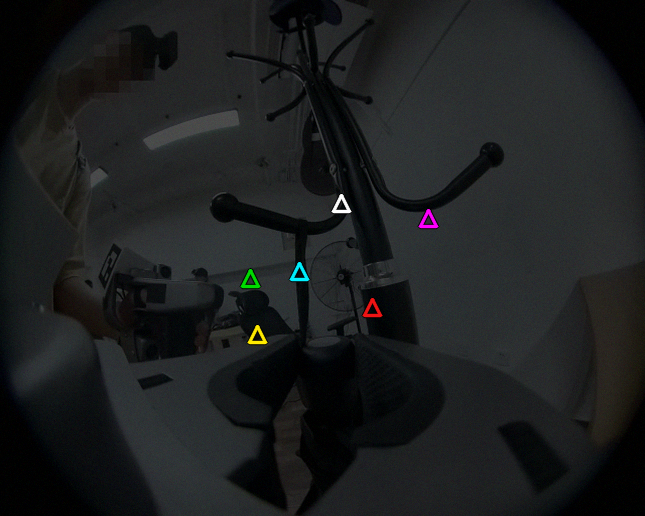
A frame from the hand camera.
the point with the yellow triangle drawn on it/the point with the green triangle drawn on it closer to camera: point with the yellow triangle drawn on it
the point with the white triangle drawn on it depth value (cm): 14.3
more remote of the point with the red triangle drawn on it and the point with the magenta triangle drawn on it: point with the magenta triangle drawn on it
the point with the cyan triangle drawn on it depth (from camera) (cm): 9.0
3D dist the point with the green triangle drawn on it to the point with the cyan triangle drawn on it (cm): 261.8
